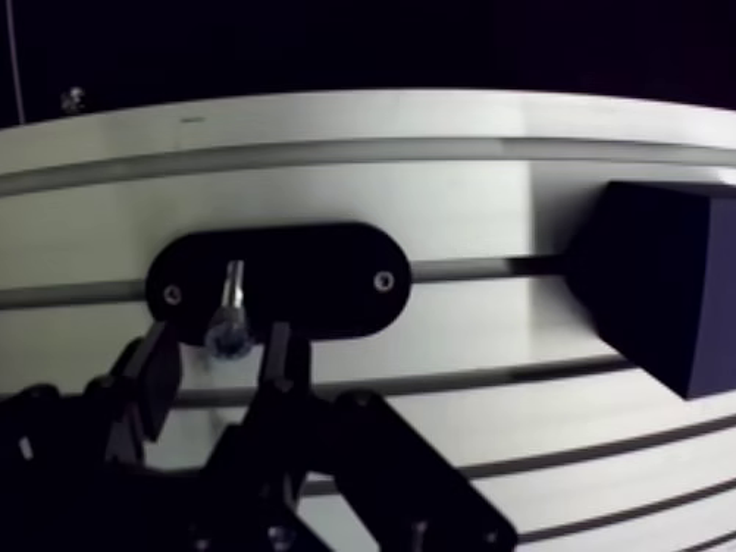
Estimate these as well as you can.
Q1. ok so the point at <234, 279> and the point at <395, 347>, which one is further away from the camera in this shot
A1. The point at <395, 347>.

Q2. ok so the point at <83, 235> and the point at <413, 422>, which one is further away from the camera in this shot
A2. The point at <413, 422>.

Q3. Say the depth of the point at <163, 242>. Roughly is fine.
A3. ~21 centimeters.

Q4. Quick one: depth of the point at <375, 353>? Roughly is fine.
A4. ~24 centimeters.

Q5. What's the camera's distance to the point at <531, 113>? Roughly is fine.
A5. ~22 centimeters.

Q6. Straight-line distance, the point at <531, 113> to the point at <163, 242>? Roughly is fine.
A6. ~16 centimeters.

